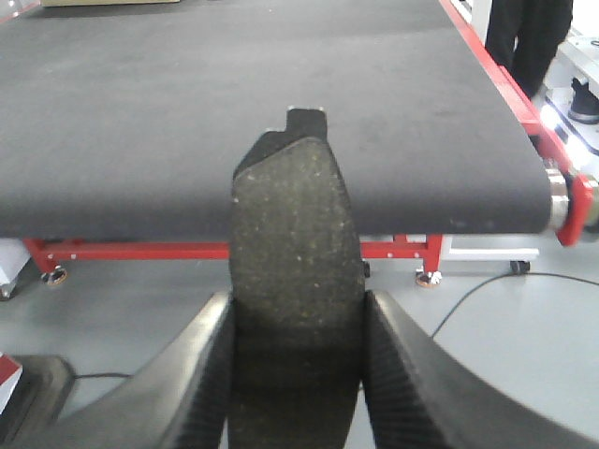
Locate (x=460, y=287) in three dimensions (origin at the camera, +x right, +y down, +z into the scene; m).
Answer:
(0.489, 0.238, 1.412)

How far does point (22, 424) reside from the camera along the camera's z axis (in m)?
1.11

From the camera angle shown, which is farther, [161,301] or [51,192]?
[161,301]

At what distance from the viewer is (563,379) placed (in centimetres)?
114.0

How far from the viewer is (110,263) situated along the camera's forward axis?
1631 millimetres

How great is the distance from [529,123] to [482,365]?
2.487ft

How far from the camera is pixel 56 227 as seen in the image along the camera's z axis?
64.3cm

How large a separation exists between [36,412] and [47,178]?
0.79m

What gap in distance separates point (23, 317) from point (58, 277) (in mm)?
168

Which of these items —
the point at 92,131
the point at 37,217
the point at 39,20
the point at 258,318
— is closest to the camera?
the point at 258,318

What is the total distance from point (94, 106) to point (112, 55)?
27.0 centimetres

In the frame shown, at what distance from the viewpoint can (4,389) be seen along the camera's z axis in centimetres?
113.4

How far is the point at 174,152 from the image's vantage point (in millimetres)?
677

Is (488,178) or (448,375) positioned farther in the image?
(488,178)

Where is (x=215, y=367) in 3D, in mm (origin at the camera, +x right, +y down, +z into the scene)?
(-17, 31, 92)

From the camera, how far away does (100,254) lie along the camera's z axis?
4.905 feet

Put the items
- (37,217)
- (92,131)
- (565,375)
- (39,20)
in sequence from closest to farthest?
1. (37,217)
2. (92,131)
3. (565,375)
4. (39,20)

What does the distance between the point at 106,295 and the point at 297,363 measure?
5.079 feet

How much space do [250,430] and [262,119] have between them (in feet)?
2.15

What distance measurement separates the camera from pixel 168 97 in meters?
0.83

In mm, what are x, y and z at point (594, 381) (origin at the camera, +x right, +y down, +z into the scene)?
(715, 417, 1125)

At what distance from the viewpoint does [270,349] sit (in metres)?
0.11

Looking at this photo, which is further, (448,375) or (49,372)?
(49,372)
